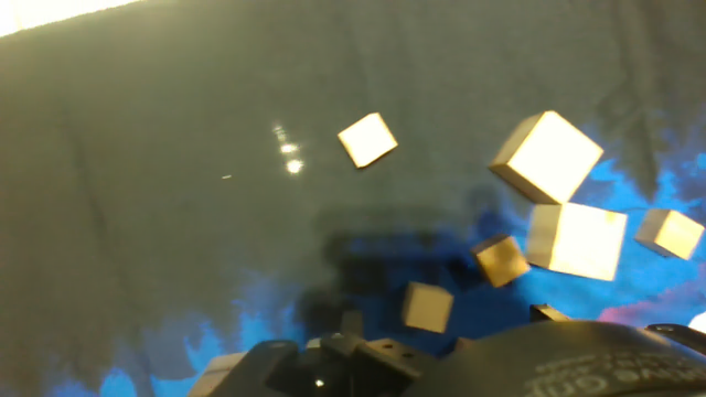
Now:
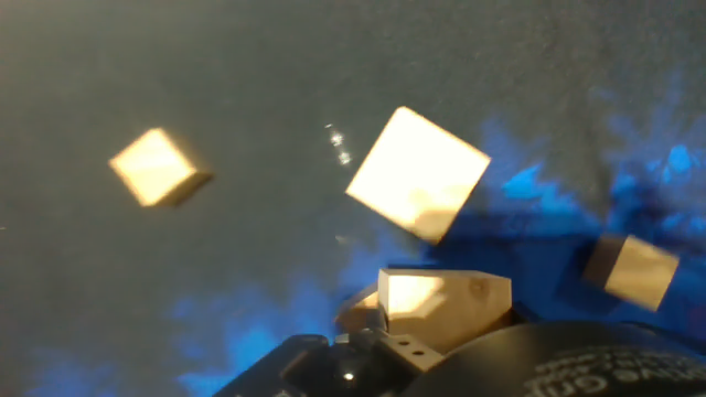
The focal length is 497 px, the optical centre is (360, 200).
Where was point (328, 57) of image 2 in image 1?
[478, 73]
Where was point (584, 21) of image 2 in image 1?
[650, 65]
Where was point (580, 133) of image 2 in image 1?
[642, 140]
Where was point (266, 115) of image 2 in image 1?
[432, 109]
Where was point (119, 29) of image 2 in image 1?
[334, 38]
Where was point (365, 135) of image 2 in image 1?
[499, 129]
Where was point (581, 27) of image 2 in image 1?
[648, 68]
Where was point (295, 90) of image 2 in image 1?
[453, 94]
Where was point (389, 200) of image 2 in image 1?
[535, 172]
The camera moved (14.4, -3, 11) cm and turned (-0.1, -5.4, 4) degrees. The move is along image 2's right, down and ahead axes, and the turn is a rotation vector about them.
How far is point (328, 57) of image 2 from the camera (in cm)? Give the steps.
In image 1: (478, 73)
Lens distortion: small
With the camera's turn undone = (478, 73) rotated by (0.1, 5.4, -4) degrees = (519, 59)
Parallax in x = 519 − 328 = 191 px
Pixels from centre = 519 − 360 = 159 px
Depth = (focal length × move right − pixels from centre × move ahead) / parallax = (497 × 14.4 − 159 × 11) / 191 = (7156.8 − 1749) / 191 = 5407.8 / 191 = 28.3 cm
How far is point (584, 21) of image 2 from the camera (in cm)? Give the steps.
In image 1: (650, 65)
Lens distortion: small
With the camera's turn undone = (650, 65) rotated by (0.1, 5.4, -4) degrees = (706, 33)
Parallax in x = 706 − 584 = 122 px
Pixels from centre = 706 − 360 = 346 px
Depth = (focal length × move right − pixels from centre × move ahead) / parallax = (497 × 14.4 − 346 × 11) / 122 = (7156.8 − 3806) / 122 = 3350.8 / 122 = 27.5 cm
